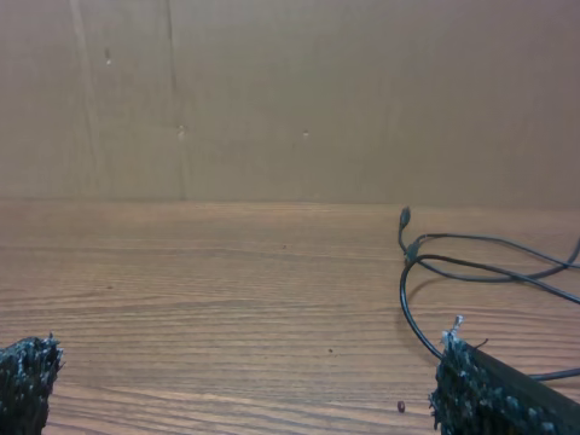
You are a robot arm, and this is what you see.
- Find the depth of the surface at (167,384). Roughly is fine. Answer in a sentence.
- The z-distance from the camera to the surface at (167,384) is 12in.
- Find the depth of the surface at (375,80). Roughly is fine. Answer in a sentence.
- The z-distance from the camera to the surface at (375,80) is 22in.
- Find the depth of the surface at (250,168). Roughly is fine. Answer in a sentence.
- The z-distance from the camera to the surface at (250,168) is 24in.
- Find the depth of the surface at (105,216). Roughly is fine. Answer in a sentence.
- The z-distance from the camera to the surface at (105,216) is 23in.
- Find the depth of the surface at (237,125). Roughly is fine. Answer in a sentence.
- The z-distance from the camera to the surface at (237,125) is 23in.
- Find the depth of the surface at (88,106). Roughly is fine. Answer in a sentence.
- The z-distance from the camera to the surface at (88,106) is 23in.
- What's the depth of the surface at (174,274) in this frame? Roughly is fine. Answer in a sentence.
- The camera sees the surface at (174,274) at a depth of 18in.
